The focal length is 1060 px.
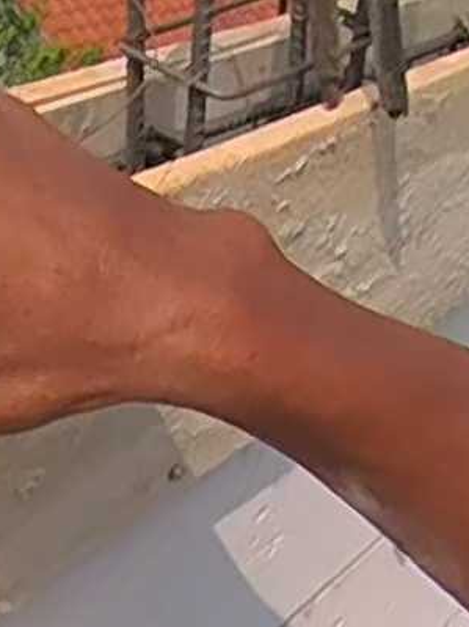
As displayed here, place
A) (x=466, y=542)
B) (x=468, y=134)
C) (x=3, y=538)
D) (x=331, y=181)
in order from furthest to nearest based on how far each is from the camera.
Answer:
(x=468, y=134), (x=331, y=181), (x=3, y=538), (x=466, y=542)

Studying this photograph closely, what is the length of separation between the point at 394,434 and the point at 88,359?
84mm

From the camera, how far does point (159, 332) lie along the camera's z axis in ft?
0.85

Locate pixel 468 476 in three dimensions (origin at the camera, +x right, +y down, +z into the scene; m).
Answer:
(0.062, 0.043, 0.294)

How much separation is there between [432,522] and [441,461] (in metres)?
0.03

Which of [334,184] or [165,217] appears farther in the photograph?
[334,184]

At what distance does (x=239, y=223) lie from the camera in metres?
0.28

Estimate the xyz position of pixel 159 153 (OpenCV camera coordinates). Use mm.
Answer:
(-38, -80, 528)

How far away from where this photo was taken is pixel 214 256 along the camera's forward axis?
10.71 inches

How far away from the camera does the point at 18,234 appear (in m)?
0.25

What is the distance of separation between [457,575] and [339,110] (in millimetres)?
245

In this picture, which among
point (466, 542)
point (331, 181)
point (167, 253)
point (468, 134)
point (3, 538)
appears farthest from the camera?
point (468, 134)

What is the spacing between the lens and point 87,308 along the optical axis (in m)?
0.25

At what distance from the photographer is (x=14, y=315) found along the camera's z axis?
0.815ft

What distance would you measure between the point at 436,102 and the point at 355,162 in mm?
66

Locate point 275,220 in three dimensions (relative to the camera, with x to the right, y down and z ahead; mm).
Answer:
(19, -42, 487)

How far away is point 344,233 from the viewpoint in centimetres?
53.3

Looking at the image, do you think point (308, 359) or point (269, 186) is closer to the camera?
point (308, 359)

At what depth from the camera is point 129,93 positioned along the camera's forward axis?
0.49m

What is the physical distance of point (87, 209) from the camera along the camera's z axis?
0.865ft

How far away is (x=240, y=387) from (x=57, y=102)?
0.887 feet

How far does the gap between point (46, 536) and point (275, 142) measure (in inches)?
7.62

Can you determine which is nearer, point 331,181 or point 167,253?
point 167,253
